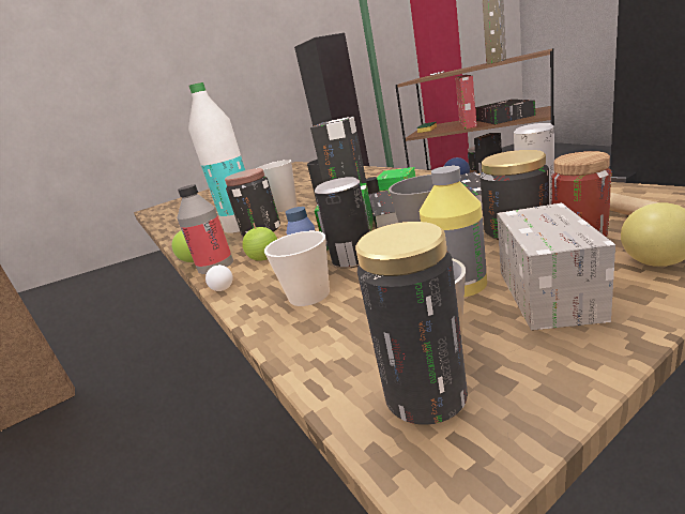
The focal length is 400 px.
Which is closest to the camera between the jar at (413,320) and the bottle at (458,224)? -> jar
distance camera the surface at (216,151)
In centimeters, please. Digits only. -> 82.6
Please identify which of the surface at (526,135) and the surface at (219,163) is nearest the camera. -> surface at (526,135)
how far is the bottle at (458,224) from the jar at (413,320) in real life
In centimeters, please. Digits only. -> 19.2
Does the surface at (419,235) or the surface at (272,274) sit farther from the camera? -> surface at (272,274)
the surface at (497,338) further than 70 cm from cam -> No.
